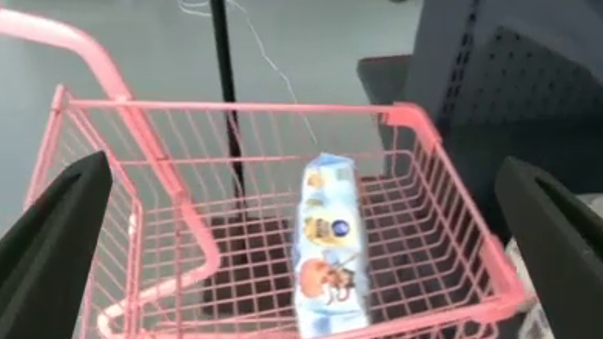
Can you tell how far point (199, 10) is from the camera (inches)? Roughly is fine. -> 88 in.
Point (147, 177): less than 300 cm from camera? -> Yes.
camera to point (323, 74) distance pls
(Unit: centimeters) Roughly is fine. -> 194 cm.
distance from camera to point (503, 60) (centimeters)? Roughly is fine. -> 62 cm.
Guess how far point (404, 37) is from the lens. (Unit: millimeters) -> 2127 mm.
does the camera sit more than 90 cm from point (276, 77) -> Yes.
